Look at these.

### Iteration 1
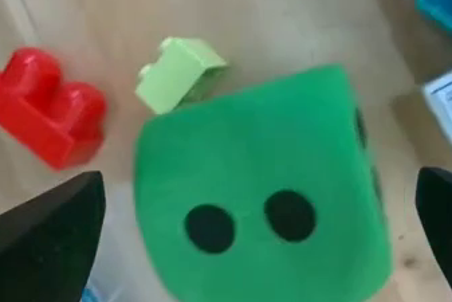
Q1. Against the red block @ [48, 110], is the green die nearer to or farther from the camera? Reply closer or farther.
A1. closer

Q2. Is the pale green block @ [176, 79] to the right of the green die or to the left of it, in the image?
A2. left

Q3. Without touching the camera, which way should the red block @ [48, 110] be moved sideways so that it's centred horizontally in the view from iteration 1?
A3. right

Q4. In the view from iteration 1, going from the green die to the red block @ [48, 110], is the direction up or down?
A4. up


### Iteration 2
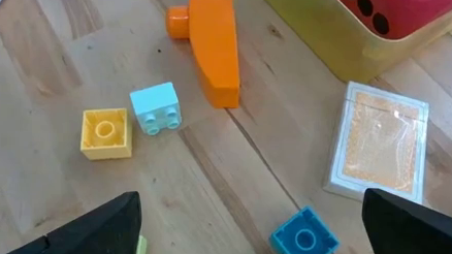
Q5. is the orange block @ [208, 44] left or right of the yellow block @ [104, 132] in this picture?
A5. right

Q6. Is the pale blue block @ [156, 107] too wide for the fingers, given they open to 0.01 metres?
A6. yes

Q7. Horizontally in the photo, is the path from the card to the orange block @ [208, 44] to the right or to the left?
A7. left

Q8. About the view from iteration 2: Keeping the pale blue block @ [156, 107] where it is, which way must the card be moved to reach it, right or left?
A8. left

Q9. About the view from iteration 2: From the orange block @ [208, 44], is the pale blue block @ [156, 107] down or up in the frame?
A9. down

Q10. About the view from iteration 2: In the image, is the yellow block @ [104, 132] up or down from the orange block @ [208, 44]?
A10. down

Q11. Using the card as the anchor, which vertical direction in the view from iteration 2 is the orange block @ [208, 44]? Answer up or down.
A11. up

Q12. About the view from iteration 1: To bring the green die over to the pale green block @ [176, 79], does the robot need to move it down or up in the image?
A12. up

